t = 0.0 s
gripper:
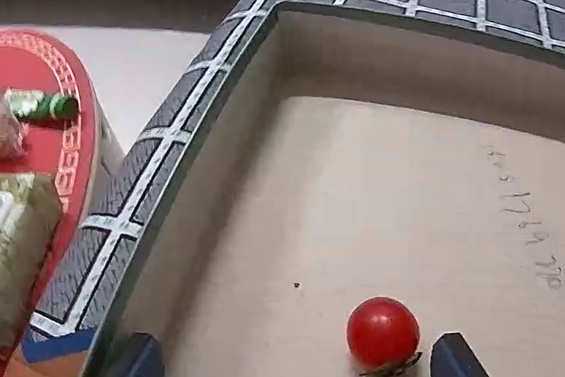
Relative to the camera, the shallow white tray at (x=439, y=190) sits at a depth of 6.1 inches.
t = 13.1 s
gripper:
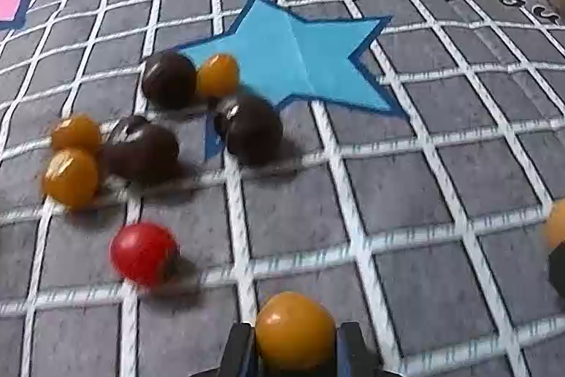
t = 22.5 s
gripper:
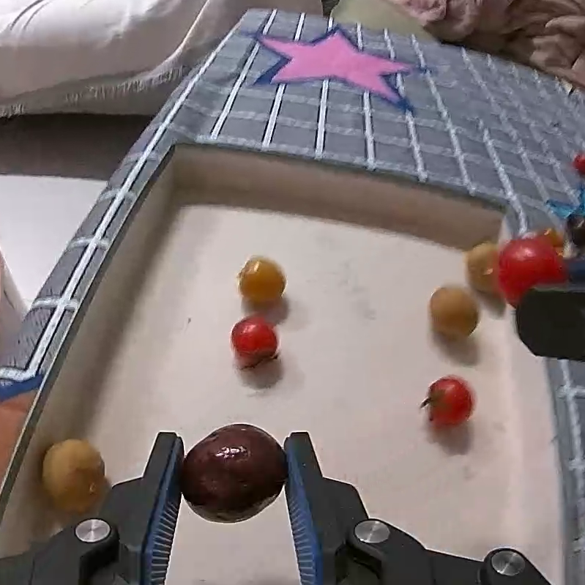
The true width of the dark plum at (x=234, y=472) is 1.1 inches.
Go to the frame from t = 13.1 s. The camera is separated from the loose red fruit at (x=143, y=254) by 5.2 inches.
